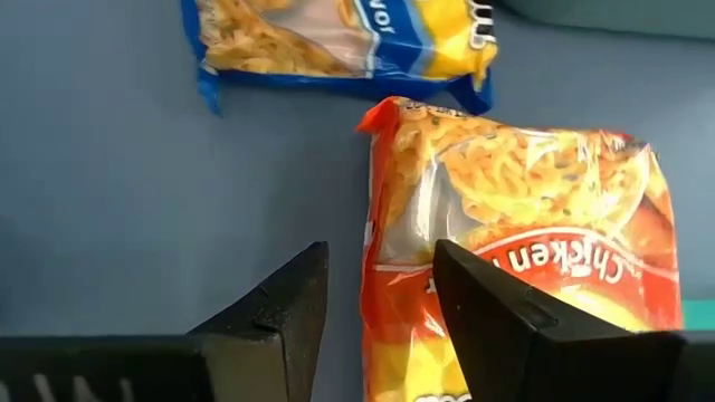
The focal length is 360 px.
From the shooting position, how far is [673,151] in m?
0.169

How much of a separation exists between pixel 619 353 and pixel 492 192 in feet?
0.224

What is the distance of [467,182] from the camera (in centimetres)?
10.8

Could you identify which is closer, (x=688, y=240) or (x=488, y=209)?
(x=488, y=209)

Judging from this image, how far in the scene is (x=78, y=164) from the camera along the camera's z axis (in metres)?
0.103

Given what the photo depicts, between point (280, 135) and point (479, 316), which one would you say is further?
point (280, 135)

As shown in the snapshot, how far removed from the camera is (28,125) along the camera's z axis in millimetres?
101

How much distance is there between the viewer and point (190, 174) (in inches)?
4.37

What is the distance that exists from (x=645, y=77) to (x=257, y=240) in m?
0.189

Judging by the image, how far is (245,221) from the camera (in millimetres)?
114

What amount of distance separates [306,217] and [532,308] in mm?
73

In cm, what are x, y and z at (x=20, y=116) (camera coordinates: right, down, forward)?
(-9.4, -2.3, 10.1)

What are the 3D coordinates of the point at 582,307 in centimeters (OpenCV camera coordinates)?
(6.8, 3.2, 10.9)

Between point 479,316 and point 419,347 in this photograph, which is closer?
point 479,316

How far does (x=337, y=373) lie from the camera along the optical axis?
4.60 inches

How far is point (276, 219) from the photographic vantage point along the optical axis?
0.117 m

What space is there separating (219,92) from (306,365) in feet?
0.287

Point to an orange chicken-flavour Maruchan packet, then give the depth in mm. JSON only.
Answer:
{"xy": [525, 246], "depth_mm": 108}

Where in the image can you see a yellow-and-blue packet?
[334,40]
